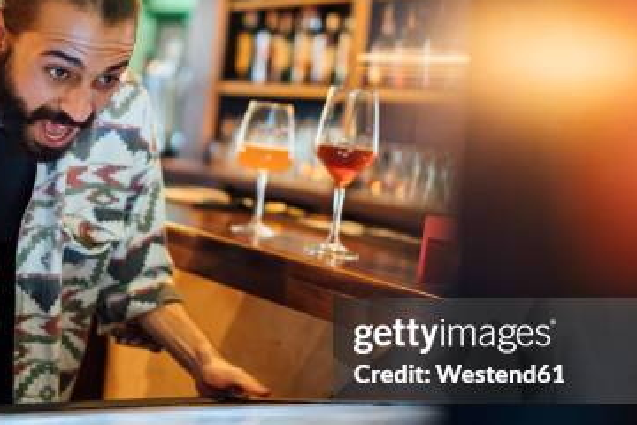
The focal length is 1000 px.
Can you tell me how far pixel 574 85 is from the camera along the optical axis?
19.0 inches

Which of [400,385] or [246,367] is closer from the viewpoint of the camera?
[400,385]

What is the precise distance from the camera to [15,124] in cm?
122

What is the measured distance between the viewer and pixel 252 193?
122 inches

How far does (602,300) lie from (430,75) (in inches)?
106

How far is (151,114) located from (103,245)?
21 cm

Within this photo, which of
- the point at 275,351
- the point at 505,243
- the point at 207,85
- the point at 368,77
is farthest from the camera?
the point at 207,85

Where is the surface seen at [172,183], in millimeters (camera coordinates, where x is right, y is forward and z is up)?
(-560, 3803, 112)

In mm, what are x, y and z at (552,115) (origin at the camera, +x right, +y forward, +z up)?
(109, 480, 45)

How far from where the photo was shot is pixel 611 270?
50cm

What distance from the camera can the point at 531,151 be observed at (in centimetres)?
48

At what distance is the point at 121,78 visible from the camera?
119cm

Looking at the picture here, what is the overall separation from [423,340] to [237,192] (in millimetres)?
2468

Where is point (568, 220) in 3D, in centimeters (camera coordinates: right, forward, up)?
(12, 49, 0)

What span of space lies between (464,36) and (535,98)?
5 cm

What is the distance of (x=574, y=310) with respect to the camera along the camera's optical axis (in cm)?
50

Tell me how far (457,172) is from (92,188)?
954 mm

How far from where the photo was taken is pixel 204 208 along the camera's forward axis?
2181 millimetres

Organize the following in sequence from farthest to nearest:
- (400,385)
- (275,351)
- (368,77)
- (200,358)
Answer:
(368,77)
(275,351)
(200,358)
(400,385)

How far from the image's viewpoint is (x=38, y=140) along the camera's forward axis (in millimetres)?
1191

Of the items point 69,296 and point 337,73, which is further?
point 337,73

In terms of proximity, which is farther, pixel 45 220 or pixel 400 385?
pixel 45 220

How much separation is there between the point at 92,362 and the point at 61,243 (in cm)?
80
